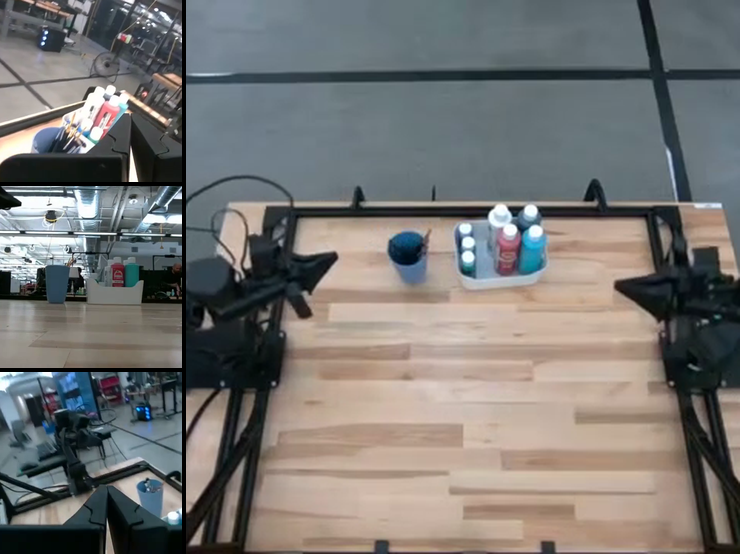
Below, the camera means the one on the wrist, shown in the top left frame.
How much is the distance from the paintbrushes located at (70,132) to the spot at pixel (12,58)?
2.70 m.

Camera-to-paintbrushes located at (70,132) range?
0.34 m.

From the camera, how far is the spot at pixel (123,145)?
0.06 m.

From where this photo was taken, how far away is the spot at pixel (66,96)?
2.37 m.

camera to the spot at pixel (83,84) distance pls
2.90 m.

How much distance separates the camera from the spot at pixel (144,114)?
0.79 m.

